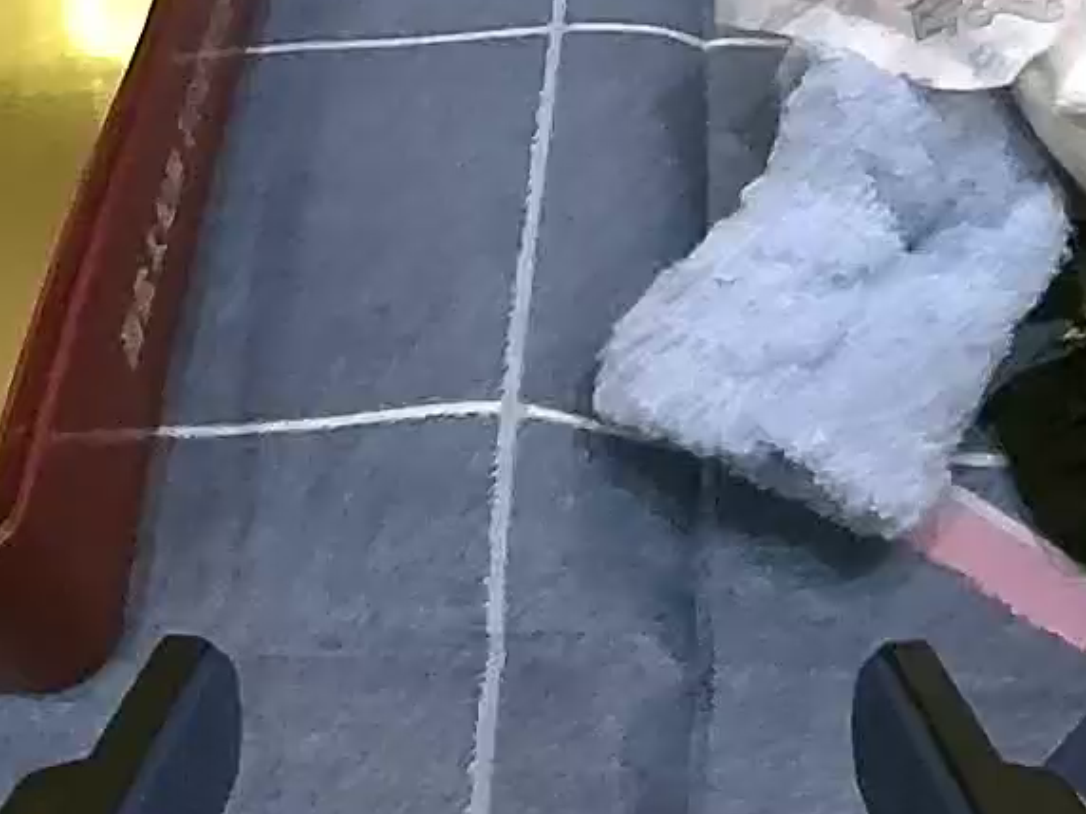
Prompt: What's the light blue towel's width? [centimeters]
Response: 5cm

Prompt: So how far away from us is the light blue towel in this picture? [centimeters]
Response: 19cm

